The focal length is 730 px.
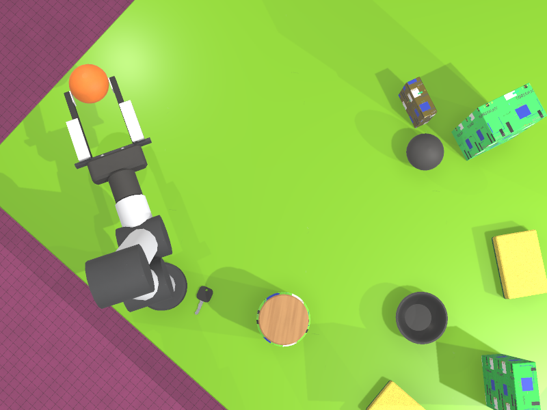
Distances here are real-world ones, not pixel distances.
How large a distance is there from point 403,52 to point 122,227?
623 mm

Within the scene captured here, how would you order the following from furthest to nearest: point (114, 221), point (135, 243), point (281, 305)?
1. point (114, 221)
2. point (281, 305)
3. point (135, 243)

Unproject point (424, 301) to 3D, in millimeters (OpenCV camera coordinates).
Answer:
(271, 173, 1305)

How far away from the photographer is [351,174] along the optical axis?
1.34 metres

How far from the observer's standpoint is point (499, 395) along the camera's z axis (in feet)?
3.97

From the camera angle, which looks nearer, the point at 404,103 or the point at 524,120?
the point at 524,120

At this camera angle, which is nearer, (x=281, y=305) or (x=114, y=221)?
(x=281, y=305)

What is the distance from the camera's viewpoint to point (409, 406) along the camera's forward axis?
4.146ft

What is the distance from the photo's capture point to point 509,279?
1290 millimetres

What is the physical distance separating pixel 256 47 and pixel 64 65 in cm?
82.7

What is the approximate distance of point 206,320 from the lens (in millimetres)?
1308

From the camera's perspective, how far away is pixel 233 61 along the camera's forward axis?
1.37 m

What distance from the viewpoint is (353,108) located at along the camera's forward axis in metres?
1.36

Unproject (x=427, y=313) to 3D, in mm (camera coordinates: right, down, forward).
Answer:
(275, 195, 1307)

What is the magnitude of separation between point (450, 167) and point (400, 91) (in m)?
0.17

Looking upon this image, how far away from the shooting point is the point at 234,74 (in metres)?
1.36

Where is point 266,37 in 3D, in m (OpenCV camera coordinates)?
(-0.014, -0.315, 1.375)

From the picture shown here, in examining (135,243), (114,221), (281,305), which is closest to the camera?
(135,243)

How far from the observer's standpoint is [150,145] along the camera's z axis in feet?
4.42

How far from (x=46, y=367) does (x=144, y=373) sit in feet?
0.84

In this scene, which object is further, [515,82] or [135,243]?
[515,82]

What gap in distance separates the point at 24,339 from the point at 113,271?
1.12 meters

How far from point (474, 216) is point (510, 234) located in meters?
0.07
